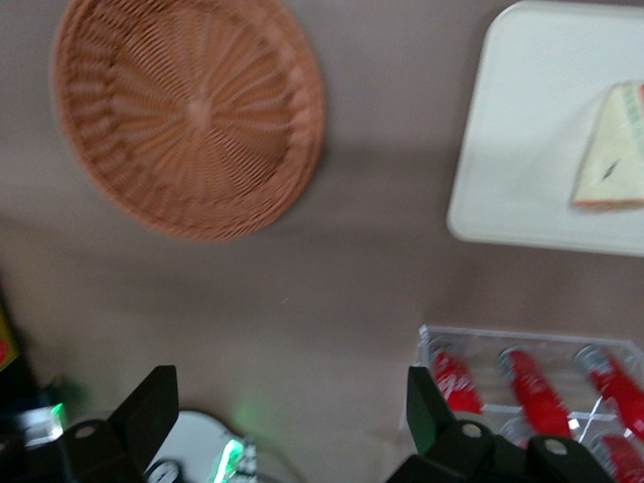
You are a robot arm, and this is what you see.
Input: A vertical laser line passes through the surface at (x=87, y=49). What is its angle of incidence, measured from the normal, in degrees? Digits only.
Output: 57
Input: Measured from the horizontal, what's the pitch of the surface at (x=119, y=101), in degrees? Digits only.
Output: 12
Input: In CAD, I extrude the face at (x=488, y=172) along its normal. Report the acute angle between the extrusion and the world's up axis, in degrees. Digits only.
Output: 1
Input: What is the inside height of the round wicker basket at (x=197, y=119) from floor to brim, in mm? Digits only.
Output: 45
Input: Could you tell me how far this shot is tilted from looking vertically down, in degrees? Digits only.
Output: 25
